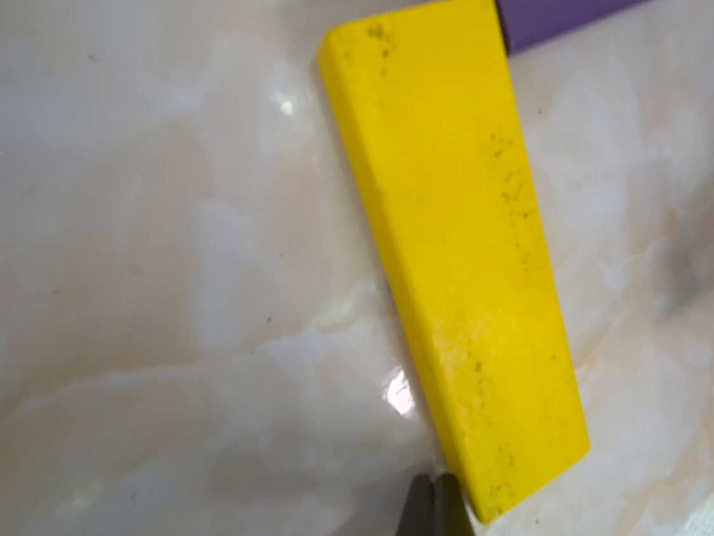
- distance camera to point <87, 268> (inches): 3.0
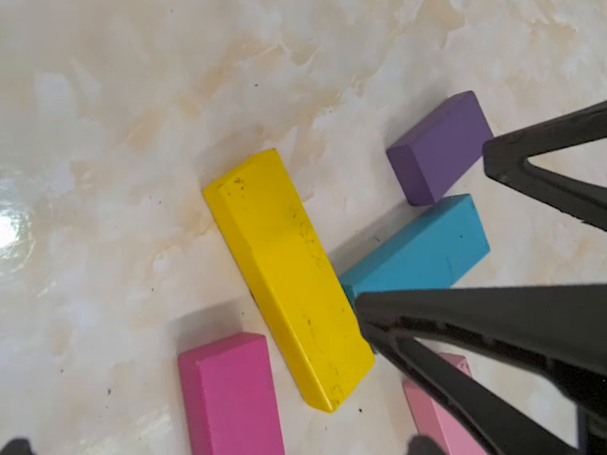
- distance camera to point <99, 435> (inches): 6.7
